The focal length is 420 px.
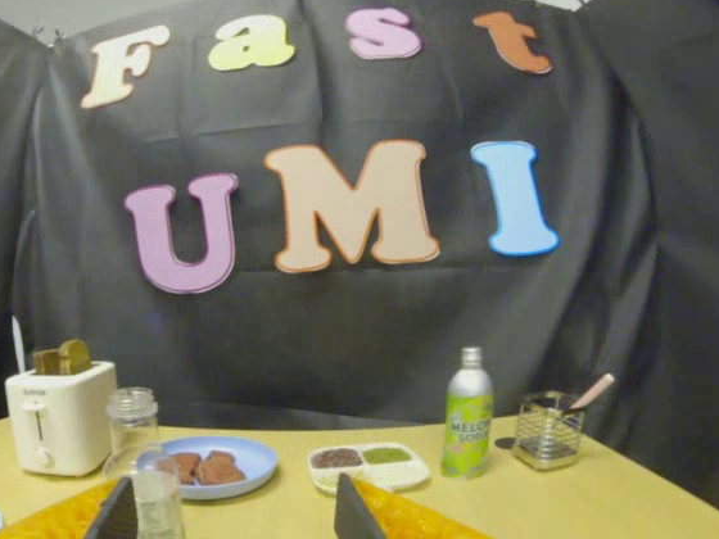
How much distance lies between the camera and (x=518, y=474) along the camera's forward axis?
471 millimetres

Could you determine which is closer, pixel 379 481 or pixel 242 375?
pixel 379 481

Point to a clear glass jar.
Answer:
[131,429]

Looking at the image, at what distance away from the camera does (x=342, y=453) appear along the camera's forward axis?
0.543 m

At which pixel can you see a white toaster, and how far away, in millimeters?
(60,419), 417 millimeters

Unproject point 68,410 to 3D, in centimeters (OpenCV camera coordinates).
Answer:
(-37.5, 20.9, 42.6)

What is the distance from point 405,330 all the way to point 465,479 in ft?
1.409

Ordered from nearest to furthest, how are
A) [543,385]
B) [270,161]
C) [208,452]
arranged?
[208,452], [543,385], [270,161]

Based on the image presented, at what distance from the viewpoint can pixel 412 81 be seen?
978 mm

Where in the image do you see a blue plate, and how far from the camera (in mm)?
(253,454), 518 mm

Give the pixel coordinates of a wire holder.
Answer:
[550, 430]

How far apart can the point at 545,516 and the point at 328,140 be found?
91.3 centimetres

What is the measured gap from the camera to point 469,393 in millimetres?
475

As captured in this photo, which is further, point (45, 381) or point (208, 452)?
point (208, 452)

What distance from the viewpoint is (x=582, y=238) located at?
826 millimetres

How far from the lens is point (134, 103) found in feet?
3.371

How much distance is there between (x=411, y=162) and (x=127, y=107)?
0.831 metres

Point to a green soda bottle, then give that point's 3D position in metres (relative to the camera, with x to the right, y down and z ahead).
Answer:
(467, 413), at (0.139, 0.191, 0.471)

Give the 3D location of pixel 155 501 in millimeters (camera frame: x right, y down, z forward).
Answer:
(-139, 193, 234)

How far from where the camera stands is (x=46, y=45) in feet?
3.662

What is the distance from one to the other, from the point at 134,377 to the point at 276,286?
451mm

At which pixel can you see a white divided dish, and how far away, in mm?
[367, 465], 501 mm

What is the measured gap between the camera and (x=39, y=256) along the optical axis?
0.950 m
